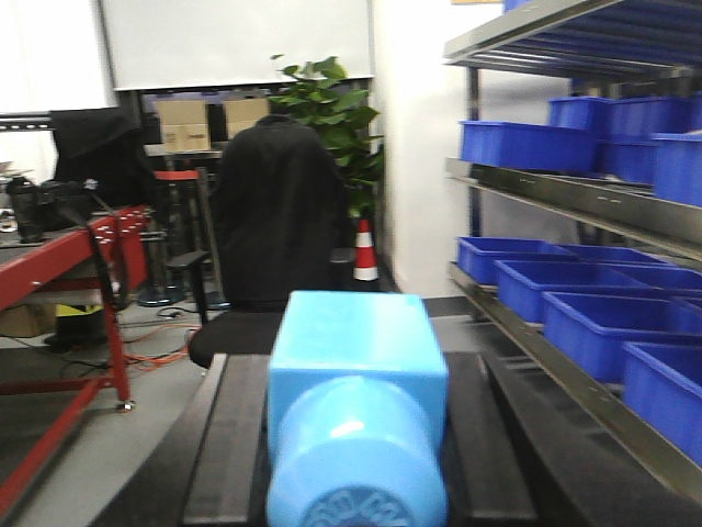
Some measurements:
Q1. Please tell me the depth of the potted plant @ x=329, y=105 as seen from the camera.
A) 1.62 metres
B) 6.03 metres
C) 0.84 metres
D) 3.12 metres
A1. D)

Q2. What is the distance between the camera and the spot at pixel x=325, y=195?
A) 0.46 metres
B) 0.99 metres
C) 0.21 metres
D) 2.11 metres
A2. D)

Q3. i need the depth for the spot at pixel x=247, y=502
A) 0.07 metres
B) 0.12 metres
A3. A)

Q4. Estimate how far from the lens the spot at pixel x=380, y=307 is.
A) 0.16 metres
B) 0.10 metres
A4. B)

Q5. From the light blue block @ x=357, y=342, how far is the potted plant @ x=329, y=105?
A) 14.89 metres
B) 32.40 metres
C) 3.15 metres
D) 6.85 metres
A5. C)

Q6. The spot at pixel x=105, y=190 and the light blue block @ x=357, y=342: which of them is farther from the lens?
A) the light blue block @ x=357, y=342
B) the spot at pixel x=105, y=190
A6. B)

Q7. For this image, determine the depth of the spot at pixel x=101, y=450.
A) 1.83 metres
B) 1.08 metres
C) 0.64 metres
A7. A)

